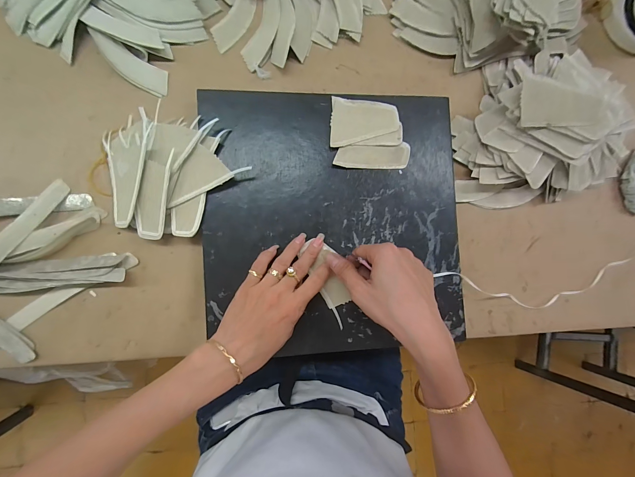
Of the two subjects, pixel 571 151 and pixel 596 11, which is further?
pixel 596 11

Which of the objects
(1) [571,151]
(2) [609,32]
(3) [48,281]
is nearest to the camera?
(3) [48,281]

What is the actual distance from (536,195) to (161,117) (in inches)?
19.46

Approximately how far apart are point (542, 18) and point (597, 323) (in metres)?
0.40

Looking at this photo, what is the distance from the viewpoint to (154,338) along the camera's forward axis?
32.2 cm

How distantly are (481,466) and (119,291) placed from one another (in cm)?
40.4

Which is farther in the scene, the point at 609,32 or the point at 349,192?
the point at 609,32

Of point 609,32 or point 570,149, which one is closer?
point 570,149

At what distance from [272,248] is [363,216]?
115 mm

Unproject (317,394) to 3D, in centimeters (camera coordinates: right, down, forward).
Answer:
(0.0, 20.8, 37.5)

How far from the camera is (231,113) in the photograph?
1.054 ft

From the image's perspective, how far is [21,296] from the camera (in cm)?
30.5

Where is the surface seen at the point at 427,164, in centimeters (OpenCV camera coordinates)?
(13.7, -9.1, 34.6)

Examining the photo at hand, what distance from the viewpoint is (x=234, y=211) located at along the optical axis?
0.32 meters

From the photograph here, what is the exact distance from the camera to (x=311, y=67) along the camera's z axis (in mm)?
357

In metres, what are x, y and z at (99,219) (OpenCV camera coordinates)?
(-0.248, -0.022, 0.319)

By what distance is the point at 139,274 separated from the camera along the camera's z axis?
324 mm

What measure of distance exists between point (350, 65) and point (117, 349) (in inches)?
17.50

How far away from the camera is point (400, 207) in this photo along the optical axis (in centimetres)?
34.2

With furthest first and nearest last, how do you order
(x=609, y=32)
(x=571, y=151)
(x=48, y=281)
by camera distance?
(x=609, y=32) → (x=571, y=151) → (x=48, y=281)

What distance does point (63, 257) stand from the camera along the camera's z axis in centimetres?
31.4

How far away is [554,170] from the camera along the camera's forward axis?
362mm

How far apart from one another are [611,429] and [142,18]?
6.520 ft
